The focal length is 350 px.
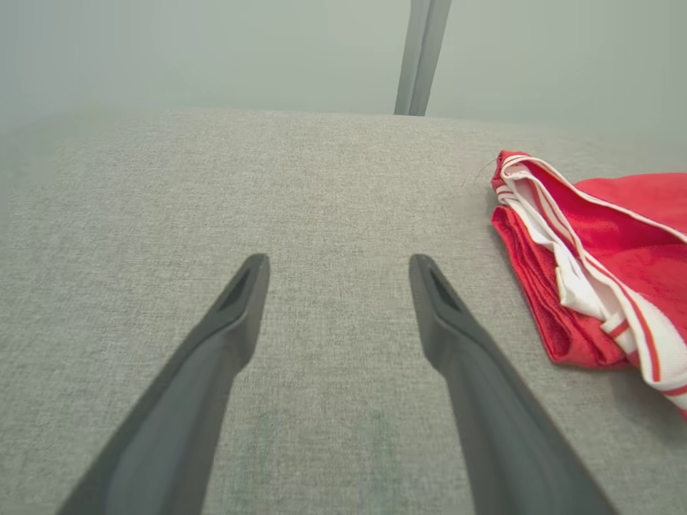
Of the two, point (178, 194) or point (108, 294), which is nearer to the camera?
point (108, 294)

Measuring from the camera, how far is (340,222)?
0.238 m

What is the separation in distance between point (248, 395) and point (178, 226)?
0.127 m

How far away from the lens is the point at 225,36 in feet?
1.987

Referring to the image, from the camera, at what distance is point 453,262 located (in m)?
0.218

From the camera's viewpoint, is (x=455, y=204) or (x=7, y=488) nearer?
(x=7, y=488)

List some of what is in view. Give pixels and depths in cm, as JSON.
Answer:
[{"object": "jersey", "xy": [643, 279], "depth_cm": 18.7}]

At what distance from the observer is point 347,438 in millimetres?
148

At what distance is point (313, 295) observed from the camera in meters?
0.193

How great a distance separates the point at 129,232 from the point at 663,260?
1.028 feet

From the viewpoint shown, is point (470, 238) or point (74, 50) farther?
point (74, 50)

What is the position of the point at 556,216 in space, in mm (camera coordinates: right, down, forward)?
(130, -25, 215)

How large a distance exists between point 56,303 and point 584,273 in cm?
28.3

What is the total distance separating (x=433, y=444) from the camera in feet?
0.491

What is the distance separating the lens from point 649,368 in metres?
0.152

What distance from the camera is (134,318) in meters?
0.175

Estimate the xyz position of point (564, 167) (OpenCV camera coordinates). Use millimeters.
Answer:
(204, -83, 320)

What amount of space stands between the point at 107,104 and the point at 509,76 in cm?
82.2
